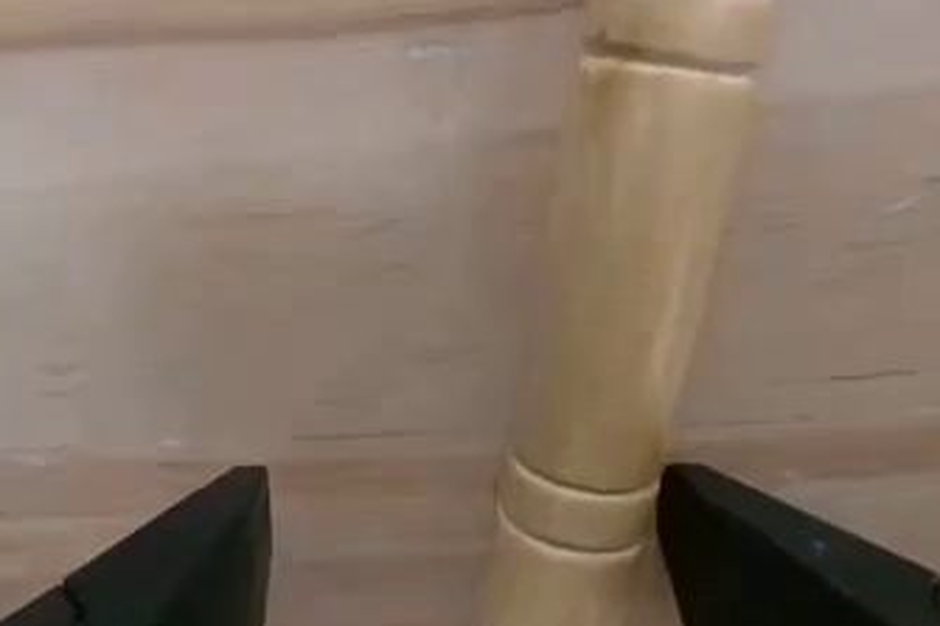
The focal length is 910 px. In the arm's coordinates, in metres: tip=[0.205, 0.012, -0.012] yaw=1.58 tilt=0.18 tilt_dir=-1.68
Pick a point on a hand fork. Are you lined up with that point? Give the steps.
Hand fork: at (641, 259)
Where the gripper would land: (488, 498)
Error right in the picture ≈ 0.014 m
Error up in the picture ≈ 0.031 m
Picture right, in the arm's axes = (cos(yaw), sin(yaw)) = (cos(1.58), sin(1.58)) = (-0.009, 1.000)
Picture up, in the arm's axes = (-sin(yaw), cos(yaw)) = (-1.000, -0.009)
Move = error right · picture right + error up · picture up = 0.014 · (-0.009, 1.000) + 0.031 · (-1.000, -0.009) = (-0.031, 0.014) m
Target = tip + move = (0.205, 0.012) + (-0.031, 0.014) = (0.174, 0.026) m
Distance to move = √((-0.031)² + 0.014²) = 0.034 m
Lined up (within 0.02 m)? 0.034 ≥ 0.02, so no
